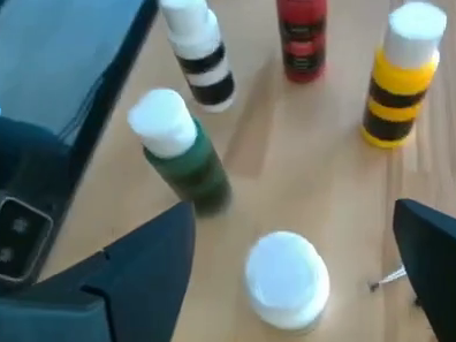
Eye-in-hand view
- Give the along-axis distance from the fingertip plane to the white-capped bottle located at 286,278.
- Around 0.9 cm to go.
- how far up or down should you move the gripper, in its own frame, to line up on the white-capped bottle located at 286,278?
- Go 3.1 cm down.
